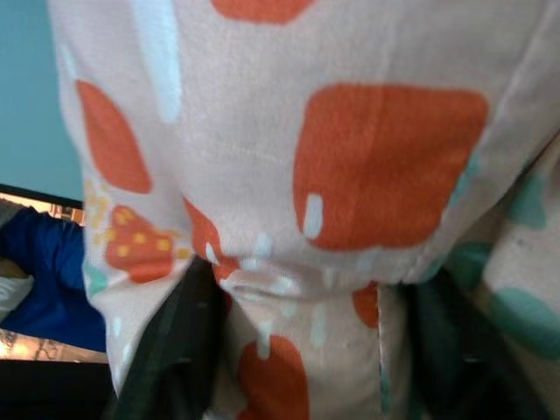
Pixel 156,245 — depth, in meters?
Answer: 0.112 m
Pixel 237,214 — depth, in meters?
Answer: 0.065 m
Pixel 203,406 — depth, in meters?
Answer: 0.078 m
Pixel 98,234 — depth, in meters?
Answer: 0.117 m
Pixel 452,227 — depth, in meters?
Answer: 0.066 m
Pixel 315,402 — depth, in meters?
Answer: 0.078 m
